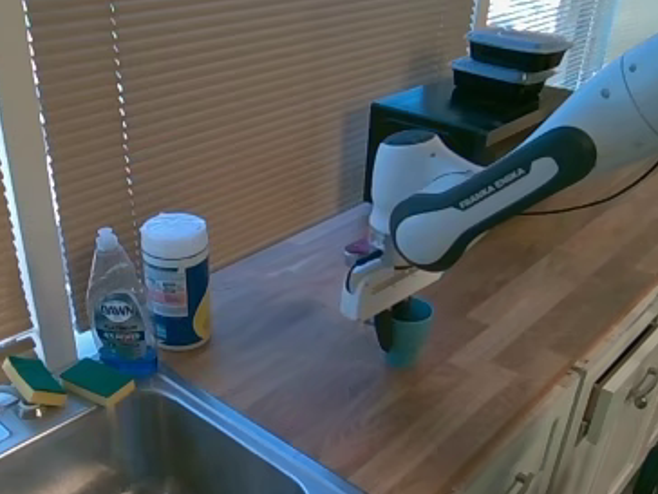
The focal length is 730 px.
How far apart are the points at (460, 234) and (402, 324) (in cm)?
30.5
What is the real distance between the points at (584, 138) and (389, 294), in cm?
37.4
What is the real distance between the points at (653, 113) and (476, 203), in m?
0.189
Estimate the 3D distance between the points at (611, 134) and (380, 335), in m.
0.474
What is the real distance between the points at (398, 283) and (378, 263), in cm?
5.1
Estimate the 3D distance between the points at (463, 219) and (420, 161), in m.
0.137
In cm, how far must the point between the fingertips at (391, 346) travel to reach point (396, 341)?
1.2
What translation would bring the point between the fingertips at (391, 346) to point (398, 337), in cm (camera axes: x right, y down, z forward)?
1.0, -1.5, -0.6
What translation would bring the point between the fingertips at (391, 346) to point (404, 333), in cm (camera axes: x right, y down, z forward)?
1.7, -2.1, -1.3
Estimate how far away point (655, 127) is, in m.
0.712
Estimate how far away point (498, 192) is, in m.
0.797
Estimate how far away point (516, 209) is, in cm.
79.5
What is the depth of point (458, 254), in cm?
85.9
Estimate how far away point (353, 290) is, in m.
1.017
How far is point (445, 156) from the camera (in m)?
0.929
